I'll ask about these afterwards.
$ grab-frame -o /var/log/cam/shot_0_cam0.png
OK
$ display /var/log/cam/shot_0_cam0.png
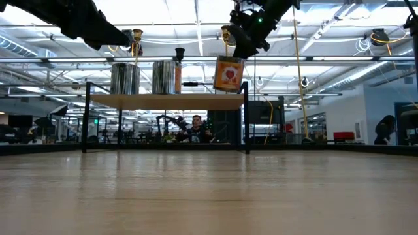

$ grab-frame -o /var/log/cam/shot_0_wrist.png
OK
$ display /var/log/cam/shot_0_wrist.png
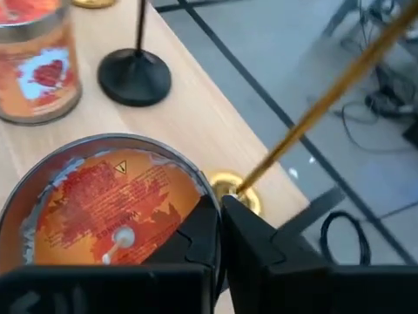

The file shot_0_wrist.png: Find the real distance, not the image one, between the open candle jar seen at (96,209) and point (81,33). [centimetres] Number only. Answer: 22.5
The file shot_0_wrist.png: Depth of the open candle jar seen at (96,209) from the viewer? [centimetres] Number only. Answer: 12.4
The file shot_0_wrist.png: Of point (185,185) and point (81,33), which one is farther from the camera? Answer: point (81,33)
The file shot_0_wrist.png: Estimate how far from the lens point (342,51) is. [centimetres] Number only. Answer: 240.1
